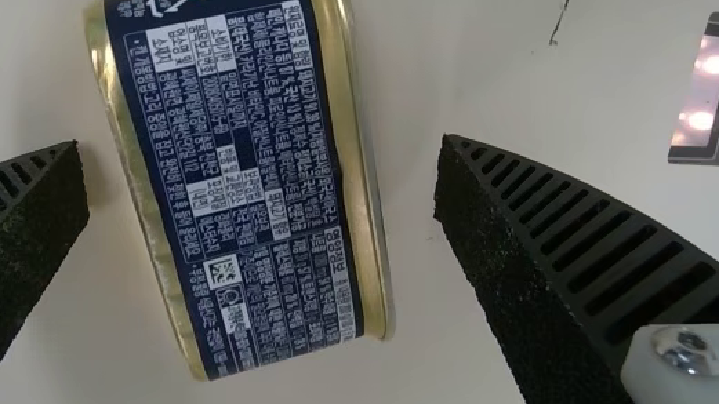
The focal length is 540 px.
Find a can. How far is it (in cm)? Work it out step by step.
Location: (227, 77)
Opposite edges: (133, 194), (367, 136)
Size in pixels = √((367 - 133)² + (194 - 136)²) = 241 px
Actual size ≈ 5.0 cm
Distance from the camera = focal length × actual size / size in pixels = 540 × 5.0 / 241 = 11.2 cm
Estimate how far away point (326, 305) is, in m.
0.128
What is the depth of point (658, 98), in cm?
21.2
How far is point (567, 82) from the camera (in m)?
0.198
